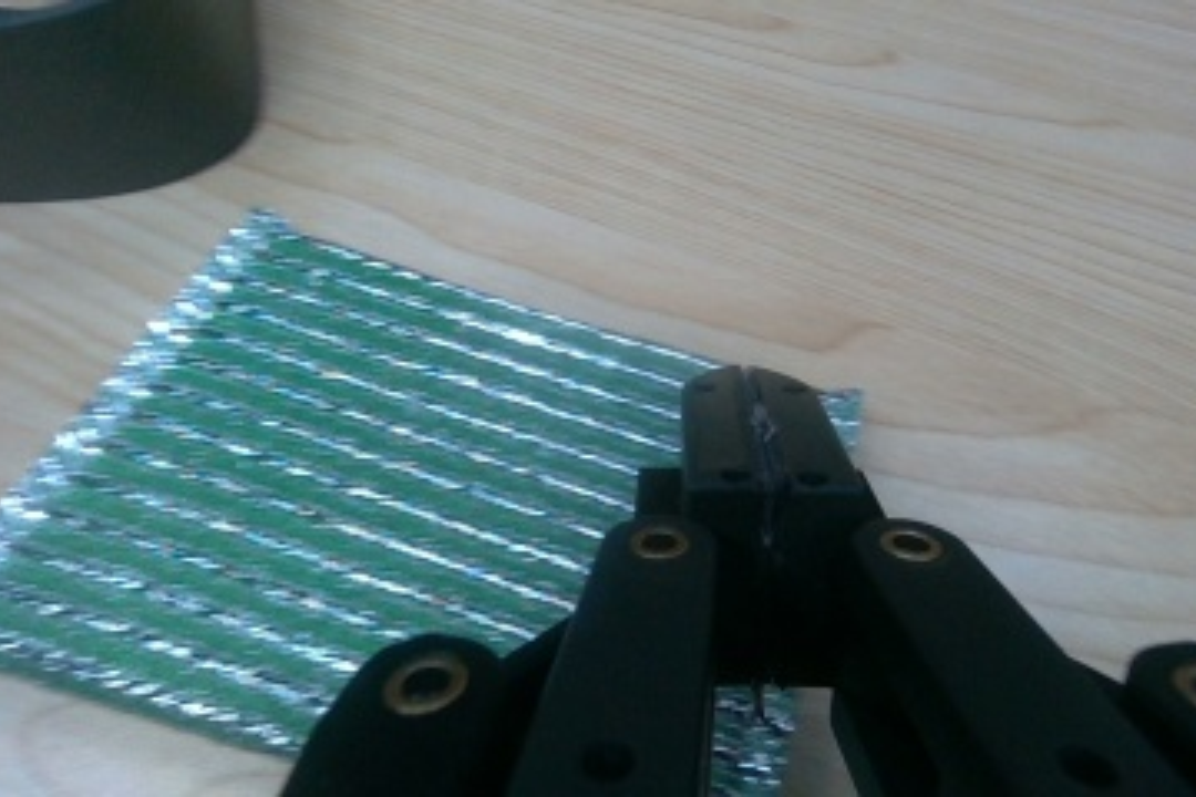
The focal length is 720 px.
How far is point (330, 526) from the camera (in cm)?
12.8
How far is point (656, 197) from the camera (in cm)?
17.5
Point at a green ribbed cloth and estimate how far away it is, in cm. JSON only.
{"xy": [337, 479], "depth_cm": 13.3}
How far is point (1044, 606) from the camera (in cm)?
13.3
